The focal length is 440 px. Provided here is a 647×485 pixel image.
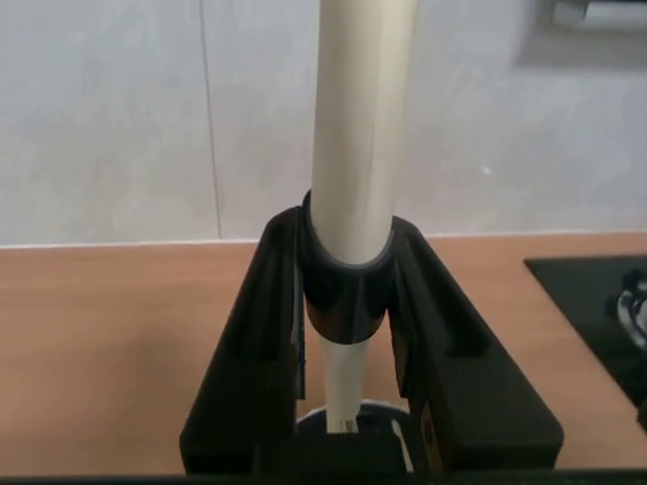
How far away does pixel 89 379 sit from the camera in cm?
42.4

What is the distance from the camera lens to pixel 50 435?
1.237ft

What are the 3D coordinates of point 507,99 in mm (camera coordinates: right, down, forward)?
(228, -179, 546)

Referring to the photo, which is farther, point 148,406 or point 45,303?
point 45,303

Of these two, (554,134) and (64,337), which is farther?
(554,134)

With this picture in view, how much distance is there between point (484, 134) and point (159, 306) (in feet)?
1.518

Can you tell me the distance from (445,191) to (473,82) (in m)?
0.146

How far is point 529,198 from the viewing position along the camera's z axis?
0.642 meters

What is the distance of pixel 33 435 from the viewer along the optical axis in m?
0.376

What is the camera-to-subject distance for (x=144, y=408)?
15.49 inches

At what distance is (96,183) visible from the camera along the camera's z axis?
1.831 feet

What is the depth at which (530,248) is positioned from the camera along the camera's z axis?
0.616 m

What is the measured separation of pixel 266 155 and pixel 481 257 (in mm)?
316

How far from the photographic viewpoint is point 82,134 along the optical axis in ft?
1.688

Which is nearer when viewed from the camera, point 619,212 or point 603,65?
point 603,65

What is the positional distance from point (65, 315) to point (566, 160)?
683 millimetres

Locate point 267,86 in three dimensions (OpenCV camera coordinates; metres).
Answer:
(-0.064, -0.177, 0.492)

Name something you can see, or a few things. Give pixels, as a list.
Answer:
- knife (359,121)
